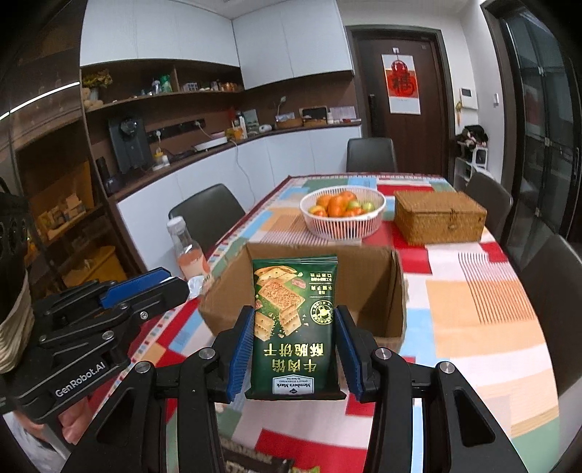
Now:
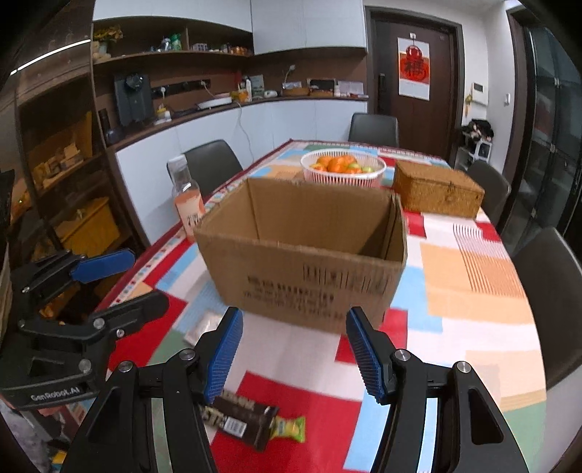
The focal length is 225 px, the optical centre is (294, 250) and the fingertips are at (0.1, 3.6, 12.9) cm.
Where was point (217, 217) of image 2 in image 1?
[219, 291]
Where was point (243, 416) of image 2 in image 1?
[262, 469]
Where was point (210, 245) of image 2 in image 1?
[215, 323]
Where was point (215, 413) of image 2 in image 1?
[236, 467]
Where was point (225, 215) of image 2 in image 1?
[227, 286]
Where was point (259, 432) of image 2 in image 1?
out of view
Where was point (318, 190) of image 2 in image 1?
[317, 252]
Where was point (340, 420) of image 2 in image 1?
[352, 467]
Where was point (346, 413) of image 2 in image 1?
[358, 460]
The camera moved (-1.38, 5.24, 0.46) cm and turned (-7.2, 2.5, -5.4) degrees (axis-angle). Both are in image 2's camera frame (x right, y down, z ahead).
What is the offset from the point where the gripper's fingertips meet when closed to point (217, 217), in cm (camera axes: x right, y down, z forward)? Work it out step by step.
Same point in image 1: (219, 291)
Lens distortion: too large to triangulate
Depth by eye ≈ 28.7 cm
Right of the camera ≈ -10.3 cm
Down from the camera ≈ -4.4 cm
Offset = (right, down, depth) - fingertips = (-10.3, -4.4, 28.7) - (0.1, 3.6, 12.9) = (-10.4, -8.0, 15.8) cm
Would the fingertips close on that exact spot? no
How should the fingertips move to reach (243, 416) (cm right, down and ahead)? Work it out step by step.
Same point in image 1: (262, 469)
Lens distortion: too large to triangulate
Depth by eye ≈ 19.7 cm
Right of the camera ≈ -5.7 cm
Down from the camera ≈ 18.6 cm
Offset = (right, down, depth) - fingertips = (-5.7, 18.6, 19.7) - (0.1, 3.6, 12.9) = (-5.8, 15.0, 6.8) cm
Would the fingertips close on that exact spot? no
